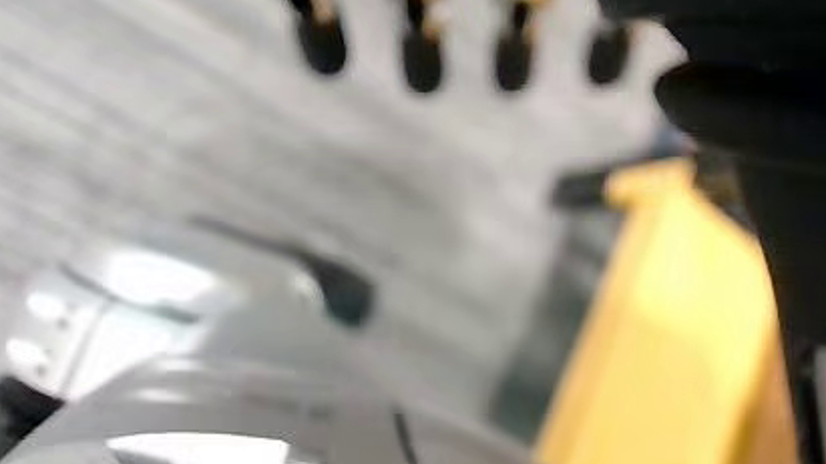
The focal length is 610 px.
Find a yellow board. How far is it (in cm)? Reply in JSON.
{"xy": [658, 390], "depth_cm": 48.3}
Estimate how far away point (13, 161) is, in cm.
47.6
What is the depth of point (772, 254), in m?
0.069
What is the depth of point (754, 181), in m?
0.066
